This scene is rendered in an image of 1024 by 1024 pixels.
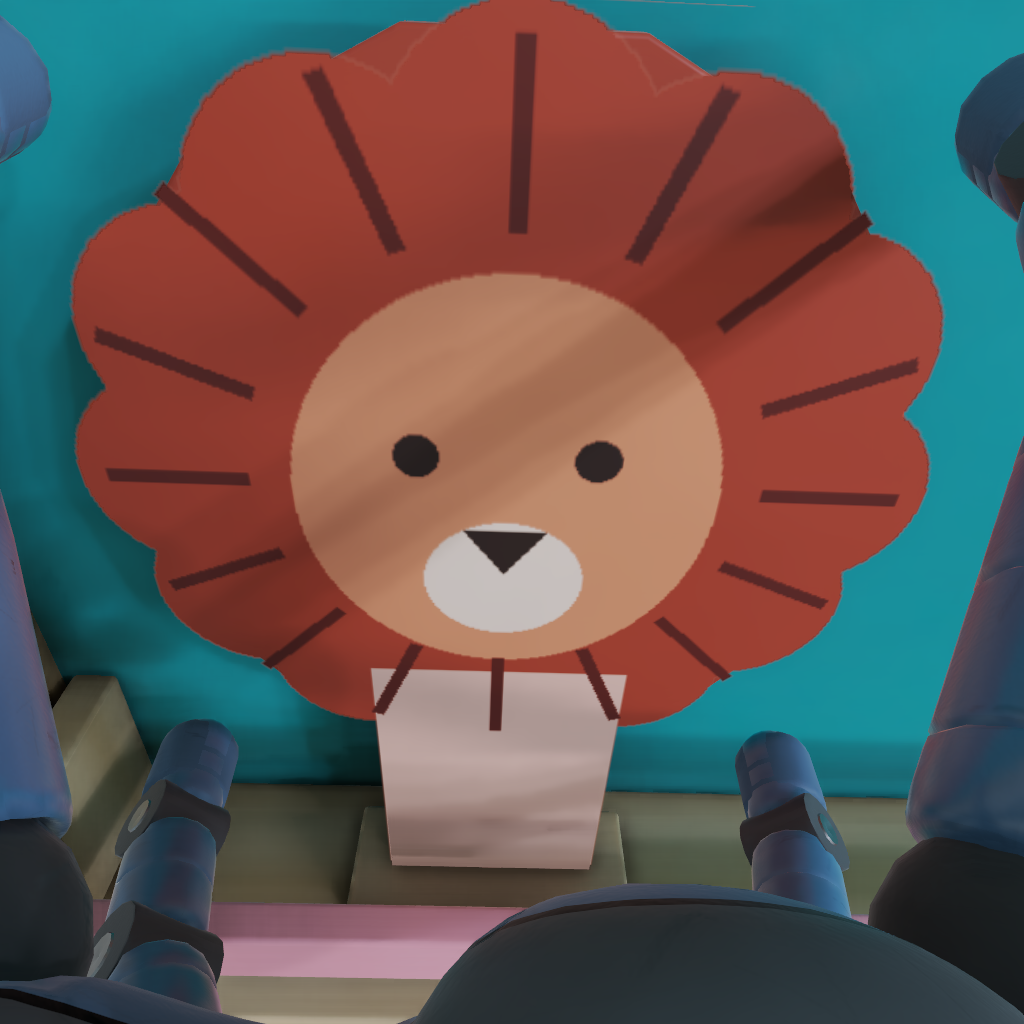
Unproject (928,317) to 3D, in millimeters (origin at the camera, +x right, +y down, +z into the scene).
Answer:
(84, -39, 145)

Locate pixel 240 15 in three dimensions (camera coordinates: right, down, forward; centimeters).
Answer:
(-5.7, -10.4, 15.1)

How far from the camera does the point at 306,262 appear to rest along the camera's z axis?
0.456 ft

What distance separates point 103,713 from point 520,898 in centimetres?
16.2

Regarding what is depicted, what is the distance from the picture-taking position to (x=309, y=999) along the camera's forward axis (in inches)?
9.38

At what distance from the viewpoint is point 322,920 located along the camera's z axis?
212 millimetres

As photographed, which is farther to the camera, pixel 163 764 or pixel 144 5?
pixel 163 764

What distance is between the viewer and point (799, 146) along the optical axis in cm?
12.7

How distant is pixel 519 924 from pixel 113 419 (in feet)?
0.51

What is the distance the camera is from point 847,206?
133 millimetres

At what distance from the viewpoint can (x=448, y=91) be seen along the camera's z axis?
0.402ft

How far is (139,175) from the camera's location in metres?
0.17

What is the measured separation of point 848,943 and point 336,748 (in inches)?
11.08

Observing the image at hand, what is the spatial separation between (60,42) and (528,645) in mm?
175

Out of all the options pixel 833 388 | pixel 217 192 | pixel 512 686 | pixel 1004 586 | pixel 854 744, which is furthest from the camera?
pixel 854 744

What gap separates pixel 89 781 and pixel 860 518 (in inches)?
10.15

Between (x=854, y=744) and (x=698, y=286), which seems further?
(x=854, y=744)

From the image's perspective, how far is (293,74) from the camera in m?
0.12

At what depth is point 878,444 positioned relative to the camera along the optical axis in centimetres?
16.2

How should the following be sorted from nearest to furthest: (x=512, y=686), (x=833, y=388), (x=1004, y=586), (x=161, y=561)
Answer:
1. (x=1004, y=586)
2. (x=833, y=388)
3. (x=161, y=561)
4. (x=512, y=686)

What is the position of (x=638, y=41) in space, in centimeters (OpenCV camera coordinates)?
(2.1, -7.7, 11.9)

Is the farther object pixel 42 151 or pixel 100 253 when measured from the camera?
pixel 42 151

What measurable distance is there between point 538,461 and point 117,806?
220 mm
